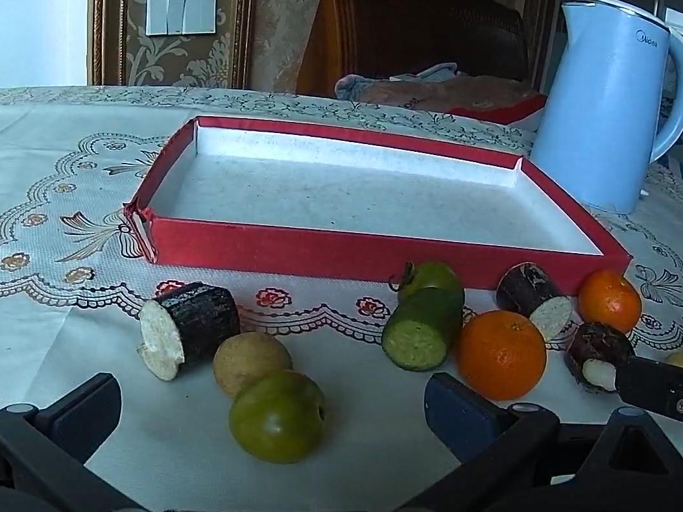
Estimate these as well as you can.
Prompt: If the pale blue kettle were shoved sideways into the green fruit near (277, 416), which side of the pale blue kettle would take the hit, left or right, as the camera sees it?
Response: Left

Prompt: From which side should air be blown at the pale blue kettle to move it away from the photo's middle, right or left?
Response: Left

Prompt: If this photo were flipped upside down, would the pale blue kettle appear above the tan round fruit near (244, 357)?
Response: No

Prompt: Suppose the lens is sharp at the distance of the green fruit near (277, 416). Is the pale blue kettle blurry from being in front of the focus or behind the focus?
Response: Behind the focus

